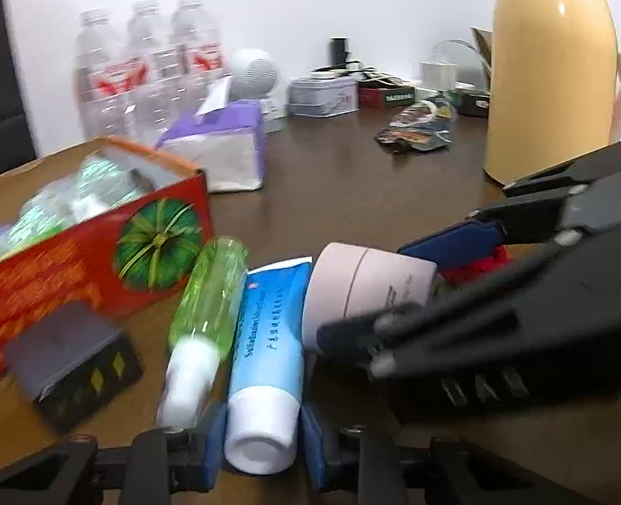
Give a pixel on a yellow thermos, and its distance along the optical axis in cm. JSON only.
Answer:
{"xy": [551, 71], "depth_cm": 31.5}

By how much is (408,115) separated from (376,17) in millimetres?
327

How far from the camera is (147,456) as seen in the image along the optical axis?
78mm

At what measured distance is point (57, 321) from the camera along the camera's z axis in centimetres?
19.8

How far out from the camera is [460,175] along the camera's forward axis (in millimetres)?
459

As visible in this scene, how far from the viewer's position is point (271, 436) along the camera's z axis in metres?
0.131

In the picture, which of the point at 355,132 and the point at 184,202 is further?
the point at 355,132

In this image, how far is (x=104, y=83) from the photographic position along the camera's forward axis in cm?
46.8

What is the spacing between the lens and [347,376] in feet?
0.666

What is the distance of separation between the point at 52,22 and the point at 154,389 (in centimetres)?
51.0

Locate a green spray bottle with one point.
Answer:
[214, 290]

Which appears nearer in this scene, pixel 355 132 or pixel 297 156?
pixel 297 156

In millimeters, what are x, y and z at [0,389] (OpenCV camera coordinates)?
(-184, 76, 191)

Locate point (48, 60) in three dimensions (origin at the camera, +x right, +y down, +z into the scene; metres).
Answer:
(-0.333, -0.269, 0.437)

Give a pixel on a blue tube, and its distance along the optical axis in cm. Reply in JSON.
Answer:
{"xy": [269, 334], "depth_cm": 18.2}

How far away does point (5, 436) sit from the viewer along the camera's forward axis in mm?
162

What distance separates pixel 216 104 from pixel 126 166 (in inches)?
4.37

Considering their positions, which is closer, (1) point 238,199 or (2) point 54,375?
(2) point 54,375

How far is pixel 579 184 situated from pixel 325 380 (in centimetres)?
14.7

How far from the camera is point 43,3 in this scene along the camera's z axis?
39.7 cm
